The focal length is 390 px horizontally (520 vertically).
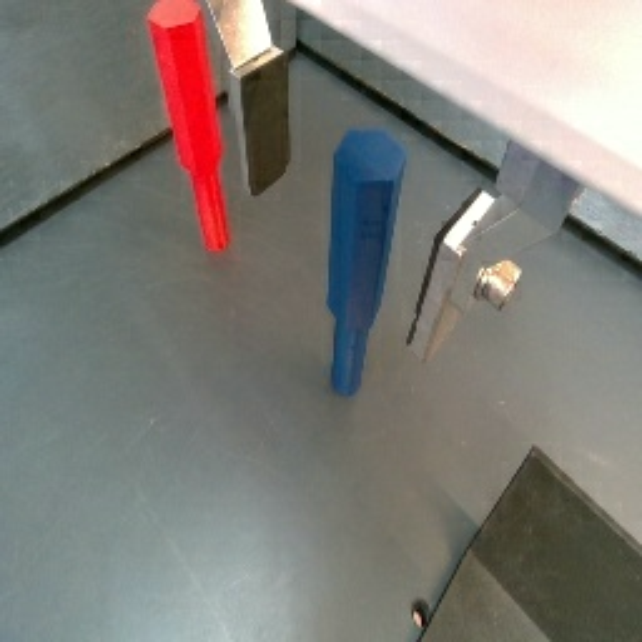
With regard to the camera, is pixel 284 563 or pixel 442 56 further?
pixel 284 563

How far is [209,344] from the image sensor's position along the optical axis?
0.21 meters

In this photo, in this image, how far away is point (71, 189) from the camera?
25.3cm

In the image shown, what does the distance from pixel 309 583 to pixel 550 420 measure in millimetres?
129

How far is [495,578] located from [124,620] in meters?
0.14

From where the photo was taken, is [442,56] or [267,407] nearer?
[442,56]

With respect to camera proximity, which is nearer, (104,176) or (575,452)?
(575,452)

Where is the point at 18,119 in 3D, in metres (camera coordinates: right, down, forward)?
(-0.179, -0.093, 0.236)

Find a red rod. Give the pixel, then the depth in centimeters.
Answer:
[194,126], 18.3 centimeters

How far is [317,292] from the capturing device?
0.738 feet

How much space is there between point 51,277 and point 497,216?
0.24 metres

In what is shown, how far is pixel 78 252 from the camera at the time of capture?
9.30 inches

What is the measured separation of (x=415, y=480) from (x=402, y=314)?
0.232 feet

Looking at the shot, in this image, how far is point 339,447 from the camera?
0.599 ft

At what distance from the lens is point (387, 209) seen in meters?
0.12

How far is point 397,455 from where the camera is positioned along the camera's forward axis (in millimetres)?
181

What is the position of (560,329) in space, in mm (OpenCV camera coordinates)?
(137, 2, 215)

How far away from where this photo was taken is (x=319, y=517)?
0.551 feet
